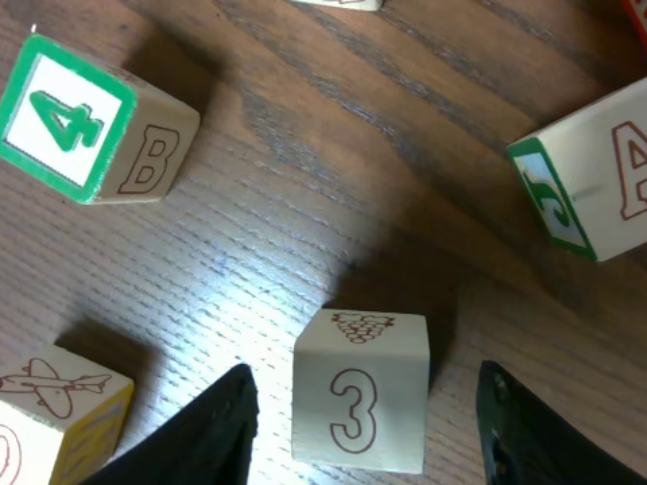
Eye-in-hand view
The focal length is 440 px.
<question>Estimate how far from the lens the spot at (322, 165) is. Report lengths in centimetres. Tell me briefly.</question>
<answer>In camera coordinates, the spot at (322, 165) has a depth of 12.2 centimetres.</answer>
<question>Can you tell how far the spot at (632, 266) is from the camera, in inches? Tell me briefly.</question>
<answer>The spot at (632, 266) appears at a camera distance of 4.3 inches.</answer>
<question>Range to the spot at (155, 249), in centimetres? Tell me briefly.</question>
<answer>The spot at (155, 249) has a depth from the camera of 13.4 centimetres.</answer>
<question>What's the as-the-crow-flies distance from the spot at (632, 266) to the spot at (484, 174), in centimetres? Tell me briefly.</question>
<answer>The distance separating the spot at (632, 266) and the spot at (484, 174) is roughly 4.6 centimetres.</answer>
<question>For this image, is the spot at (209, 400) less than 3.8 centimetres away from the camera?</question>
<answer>No.</answer>
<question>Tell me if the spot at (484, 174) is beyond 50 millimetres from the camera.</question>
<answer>Yes.</answer>
